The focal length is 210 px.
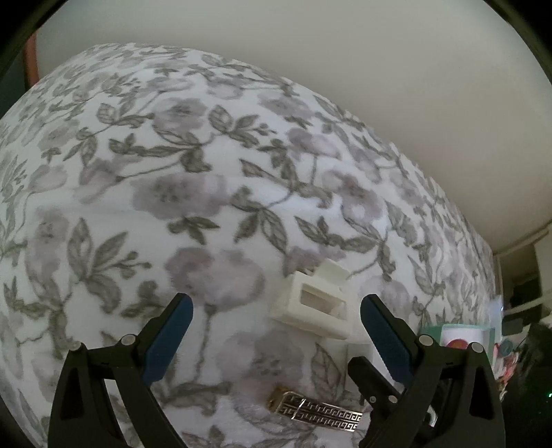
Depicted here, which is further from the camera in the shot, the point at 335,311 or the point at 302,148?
the point at 302,148

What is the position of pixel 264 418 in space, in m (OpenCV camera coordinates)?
(-0.008, 0.129, 0.109)

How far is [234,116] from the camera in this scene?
0.206 meters

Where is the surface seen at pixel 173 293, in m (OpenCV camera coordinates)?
(-0.068, 0.037, 0.126)

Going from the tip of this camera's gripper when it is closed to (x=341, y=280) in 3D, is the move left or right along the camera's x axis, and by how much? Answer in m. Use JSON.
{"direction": "right", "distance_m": 0.047}

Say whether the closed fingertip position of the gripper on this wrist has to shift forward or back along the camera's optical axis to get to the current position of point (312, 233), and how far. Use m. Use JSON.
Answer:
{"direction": "forward", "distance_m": 0.047}

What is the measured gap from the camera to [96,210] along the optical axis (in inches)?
4.82

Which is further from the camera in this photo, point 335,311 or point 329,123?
point 329,123

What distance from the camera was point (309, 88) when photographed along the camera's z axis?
0.303 m

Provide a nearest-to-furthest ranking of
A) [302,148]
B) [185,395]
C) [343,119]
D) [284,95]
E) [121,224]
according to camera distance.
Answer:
1. [185,395]
2. [121,224]
3. [302,148]
4. [284,95]
5. [343,119]

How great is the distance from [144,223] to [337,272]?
0.471 ft

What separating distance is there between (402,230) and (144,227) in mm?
255

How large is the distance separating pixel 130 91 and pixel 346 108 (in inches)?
13.66

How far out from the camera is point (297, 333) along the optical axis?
143 mm

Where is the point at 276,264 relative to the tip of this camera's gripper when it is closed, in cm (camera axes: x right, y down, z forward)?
(0.1, -1.4, 2.7)

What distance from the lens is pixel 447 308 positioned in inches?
8.27

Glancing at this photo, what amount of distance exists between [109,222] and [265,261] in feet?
0.411

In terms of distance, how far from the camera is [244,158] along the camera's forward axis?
0.185 metres

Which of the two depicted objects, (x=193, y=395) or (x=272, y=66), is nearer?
(x=193, y=395)

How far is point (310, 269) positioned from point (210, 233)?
0.266ft

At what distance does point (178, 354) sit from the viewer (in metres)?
0.111

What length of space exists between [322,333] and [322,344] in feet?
0.081

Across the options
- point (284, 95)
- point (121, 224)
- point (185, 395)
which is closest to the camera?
point (185, 395)

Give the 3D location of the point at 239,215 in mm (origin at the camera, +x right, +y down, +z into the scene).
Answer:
(-28, -17, 163)

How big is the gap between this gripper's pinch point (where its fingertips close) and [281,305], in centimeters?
1.0

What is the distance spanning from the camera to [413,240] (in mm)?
217

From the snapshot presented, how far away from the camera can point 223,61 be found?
0.842ft
